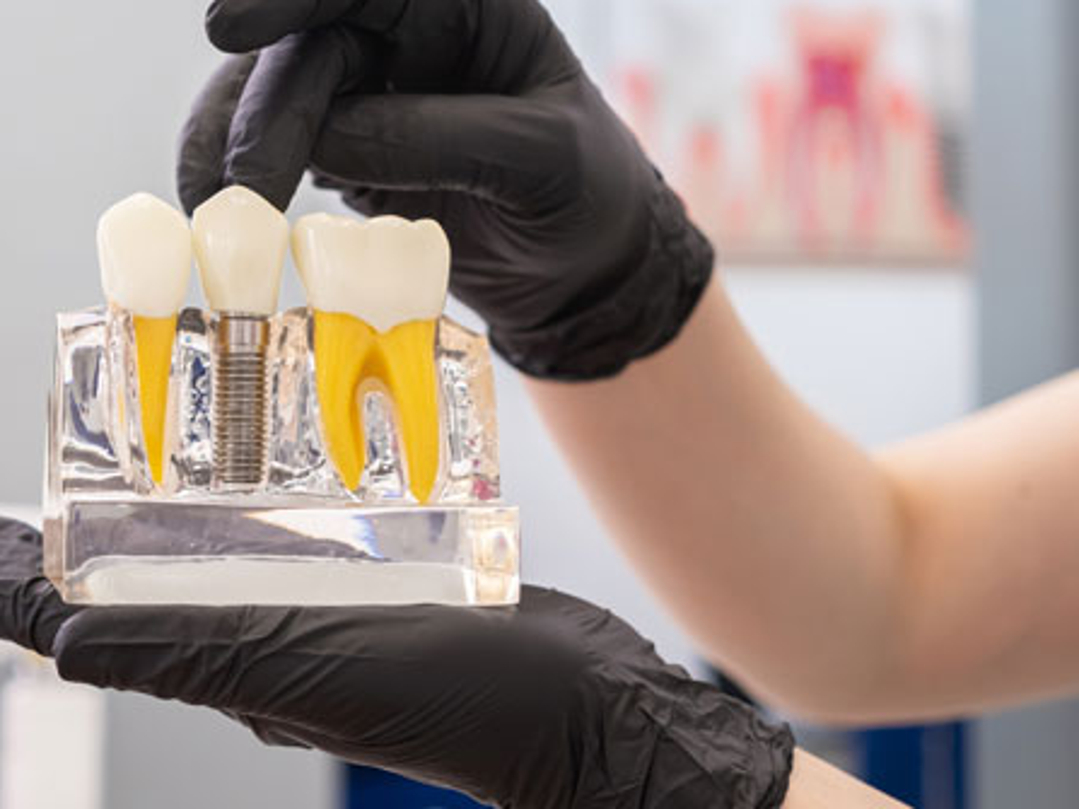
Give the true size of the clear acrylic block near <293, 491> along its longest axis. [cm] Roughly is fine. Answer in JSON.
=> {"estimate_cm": 11}
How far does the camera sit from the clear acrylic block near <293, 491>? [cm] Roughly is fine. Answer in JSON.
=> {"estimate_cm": 61}
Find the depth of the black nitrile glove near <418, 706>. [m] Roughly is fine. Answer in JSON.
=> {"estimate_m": 0.56}
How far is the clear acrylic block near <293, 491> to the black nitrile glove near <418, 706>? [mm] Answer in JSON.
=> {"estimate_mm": 70}
